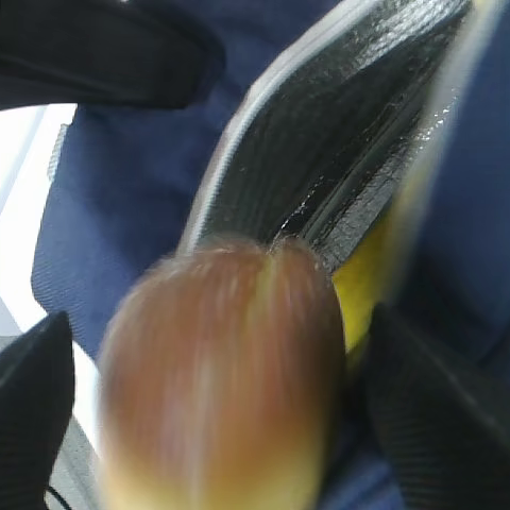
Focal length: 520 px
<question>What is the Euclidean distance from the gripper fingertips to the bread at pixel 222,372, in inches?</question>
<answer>0.8</answer>
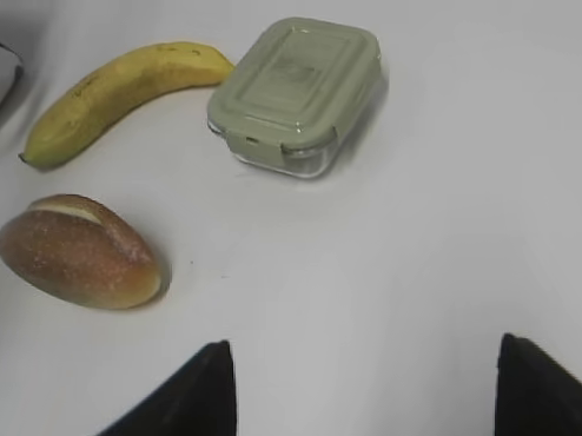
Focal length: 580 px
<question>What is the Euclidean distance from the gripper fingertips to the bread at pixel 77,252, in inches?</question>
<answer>12.1</answer>
